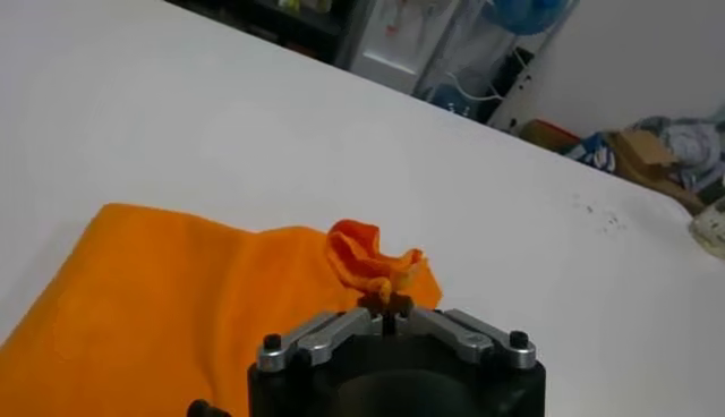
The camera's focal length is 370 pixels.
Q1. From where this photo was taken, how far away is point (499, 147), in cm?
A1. 64.1

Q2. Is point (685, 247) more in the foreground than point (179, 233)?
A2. no

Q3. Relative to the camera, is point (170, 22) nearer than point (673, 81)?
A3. yes

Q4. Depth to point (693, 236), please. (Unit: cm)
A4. 70.1

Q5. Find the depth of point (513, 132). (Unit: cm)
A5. 216.9

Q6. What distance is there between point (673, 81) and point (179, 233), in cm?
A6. 252.7

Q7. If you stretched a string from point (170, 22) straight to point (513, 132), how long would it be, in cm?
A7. 202.6

